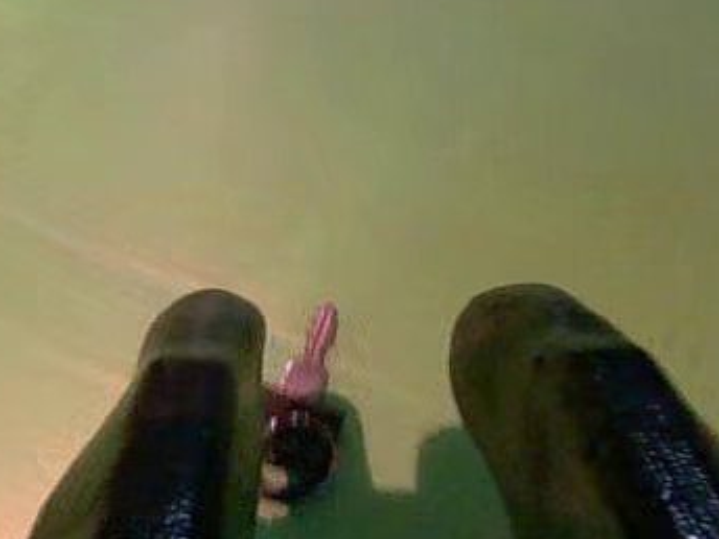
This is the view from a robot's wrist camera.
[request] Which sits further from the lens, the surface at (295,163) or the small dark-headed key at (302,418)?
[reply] It's the surface at (295,163).
